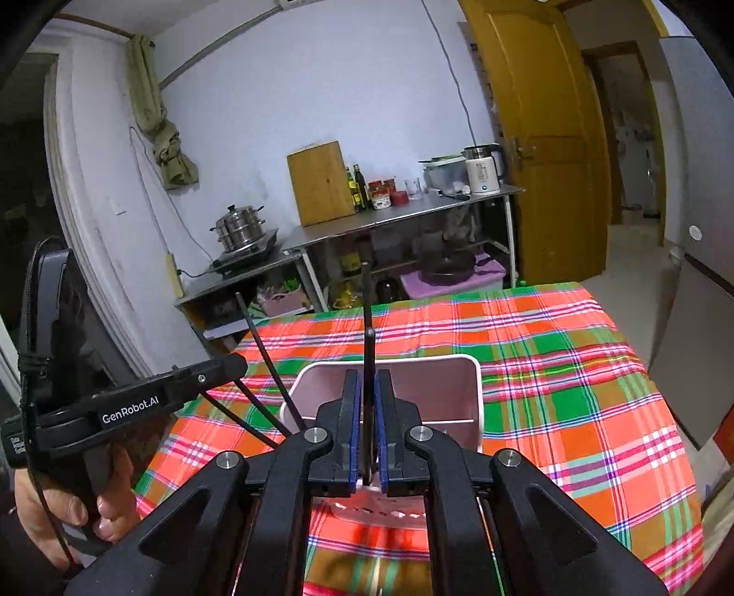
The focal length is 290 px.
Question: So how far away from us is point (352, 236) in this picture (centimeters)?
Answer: Point (352, 236) sits about 157.3 cm away.

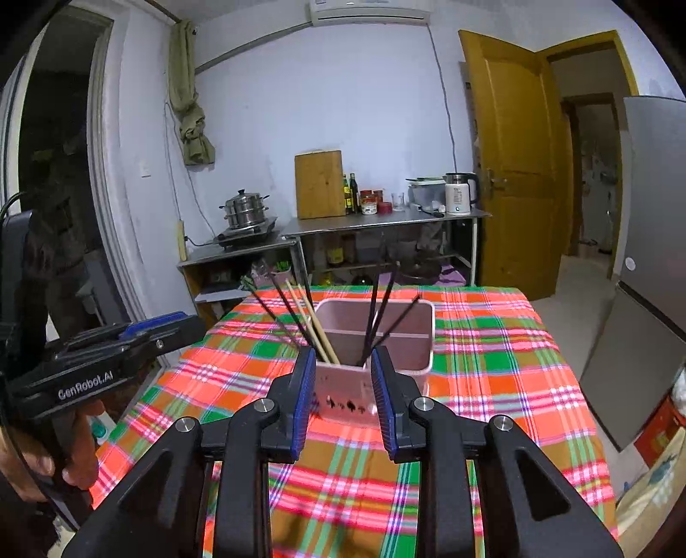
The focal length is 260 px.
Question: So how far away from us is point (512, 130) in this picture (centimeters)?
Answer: Point (512, 130) sits about 118.6 cm away.

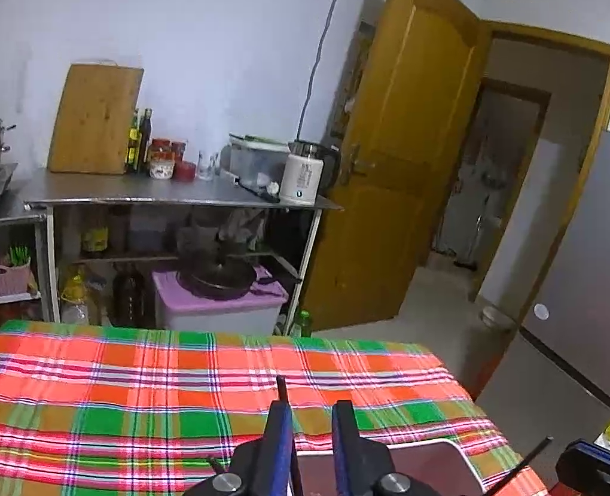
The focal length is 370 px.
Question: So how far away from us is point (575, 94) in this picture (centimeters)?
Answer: Point (575, 94) sits about 218.1 cm away.

